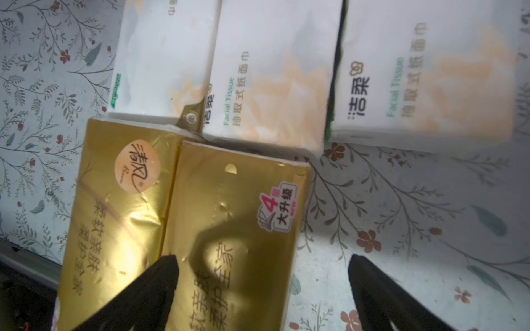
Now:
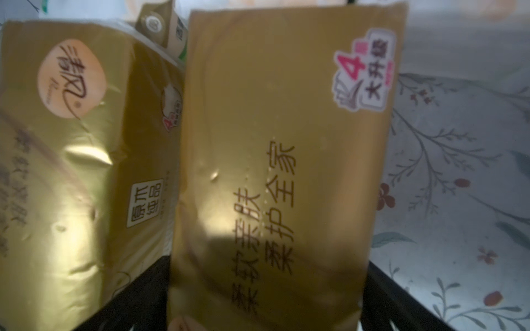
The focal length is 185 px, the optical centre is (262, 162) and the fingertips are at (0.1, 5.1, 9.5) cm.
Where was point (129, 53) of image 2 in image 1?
[176, 147]
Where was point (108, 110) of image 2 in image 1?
[160, 186]
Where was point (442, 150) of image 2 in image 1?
[416, 203]
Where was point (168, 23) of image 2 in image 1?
[200, 115]
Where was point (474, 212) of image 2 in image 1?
[448, 256]
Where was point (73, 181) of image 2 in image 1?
[133, 238]
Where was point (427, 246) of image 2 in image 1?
[411, 285]
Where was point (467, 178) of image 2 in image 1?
[439, 227]
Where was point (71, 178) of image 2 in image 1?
[133, 236]
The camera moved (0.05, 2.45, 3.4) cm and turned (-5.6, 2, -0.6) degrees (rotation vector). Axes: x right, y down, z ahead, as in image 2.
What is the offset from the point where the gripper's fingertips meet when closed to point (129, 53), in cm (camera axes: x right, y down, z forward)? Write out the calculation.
Same point in image 1: (176, 147)
Lens distortion: small, but non-square pixels can throw off triangulation
Depth ≈ 8.5 cm
Right of the camera ≈ -6.1 cm
Down from the camera ≈ -4.6 cm
Offset = (right, down, depth) - fingertips = (-6.1, -4.6, 8.5) - (0.1, 5.1, 9.5) = (-6.2, -9.7, -1.0) cm
Between the fingers? no
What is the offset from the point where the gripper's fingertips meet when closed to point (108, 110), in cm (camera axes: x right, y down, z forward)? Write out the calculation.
Same point in image 1: (160, 186)
Lens distortion: small, but non-square pixels can throw off triangulation
Depth ≈ 8.5 cm
Right of the camera ≈ -7.1 cm
Down from the camera ≈ -2.2 cm
Offset = (right, down, depth) - fingertips = (-7.1, -2.2, 8.5) - (0.1, 5.1, 9.5) = (-7.2, -7.3, -1.0) cm
Between the fingers? no
